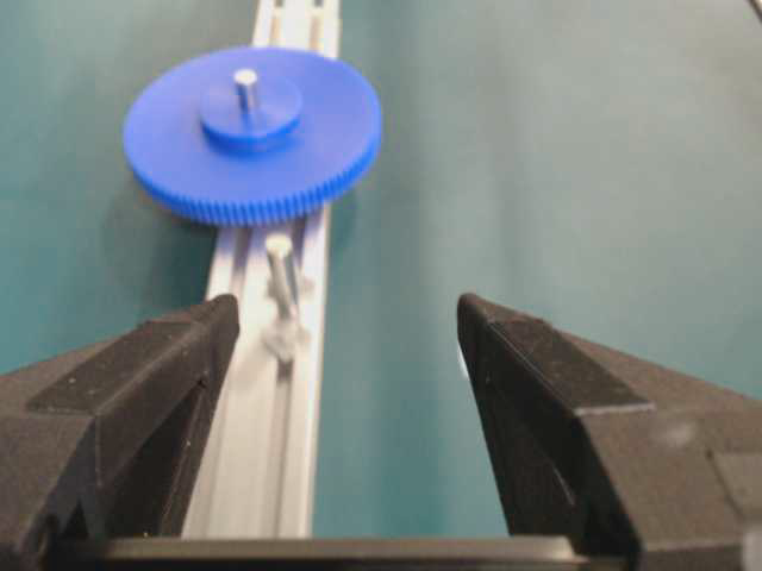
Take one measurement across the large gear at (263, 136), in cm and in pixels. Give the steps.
True size ≈ 15.1 cm
Opposite edges: (124, 136), (380, 136)
Size in pixels = 380 − 124 = 256 px
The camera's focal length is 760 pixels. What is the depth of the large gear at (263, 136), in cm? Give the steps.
Depth = focal length × true size / size in pixels = 760 × 15.1 / 256 = 44.8 cm
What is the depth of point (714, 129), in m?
0.521
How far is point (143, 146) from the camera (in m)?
0.439
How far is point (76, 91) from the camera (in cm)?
56.7
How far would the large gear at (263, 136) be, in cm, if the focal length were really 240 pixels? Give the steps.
Depth = focal length × true size / size in pixels = 240 × 15.1 / 256 = 14.2 cm
